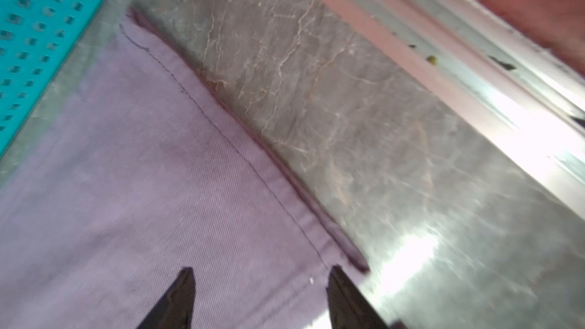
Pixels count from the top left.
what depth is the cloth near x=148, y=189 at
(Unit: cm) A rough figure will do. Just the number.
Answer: 17
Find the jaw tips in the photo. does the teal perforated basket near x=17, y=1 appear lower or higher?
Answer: higher
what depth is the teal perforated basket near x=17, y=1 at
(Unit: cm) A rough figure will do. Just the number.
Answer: 12
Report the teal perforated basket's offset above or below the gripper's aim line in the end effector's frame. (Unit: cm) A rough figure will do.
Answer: up by 10
